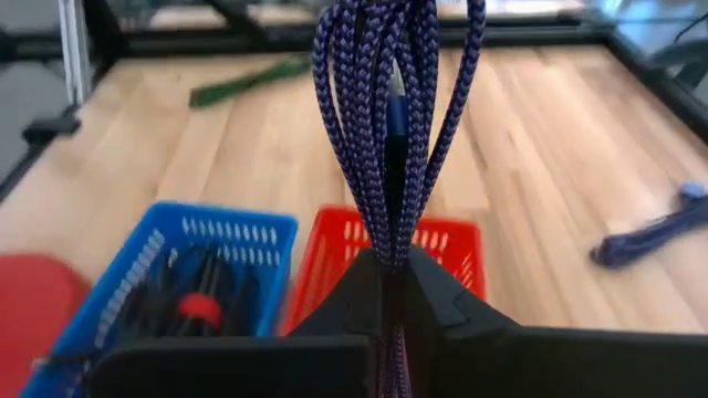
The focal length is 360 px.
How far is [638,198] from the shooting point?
13.13 inches

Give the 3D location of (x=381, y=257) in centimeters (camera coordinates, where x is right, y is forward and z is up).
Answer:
(0.8, 9.3, -1.4)

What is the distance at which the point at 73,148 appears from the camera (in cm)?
39.6

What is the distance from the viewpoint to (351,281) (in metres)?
0.08

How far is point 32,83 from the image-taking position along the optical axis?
1.618 feet

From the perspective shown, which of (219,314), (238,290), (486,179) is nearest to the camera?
(219,314)

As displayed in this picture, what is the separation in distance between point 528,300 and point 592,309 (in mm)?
46

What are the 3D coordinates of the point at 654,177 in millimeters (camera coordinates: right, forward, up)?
(301, 351, 24)

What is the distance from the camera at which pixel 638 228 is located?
311 millimetres

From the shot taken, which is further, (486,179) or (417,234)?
(486,179)

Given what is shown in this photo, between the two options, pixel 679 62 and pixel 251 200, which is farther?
pixel 679 62

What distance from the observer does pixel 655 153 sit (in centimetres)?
37.3

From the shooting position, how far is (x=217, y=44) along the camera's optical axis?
52.0cm

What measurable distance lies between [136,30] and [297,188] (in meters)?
0.42

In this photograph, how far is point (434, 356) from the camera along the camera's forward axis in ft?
0.21

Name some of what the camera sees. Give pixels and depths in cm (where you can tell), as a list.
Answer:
- purple braided USB cable [386, 132]
- red basket [454, 249]: 25.8 cm

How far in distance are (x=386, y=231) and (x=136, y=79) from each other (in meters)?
0.53

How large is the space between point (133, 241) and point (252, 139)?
7.38 inches
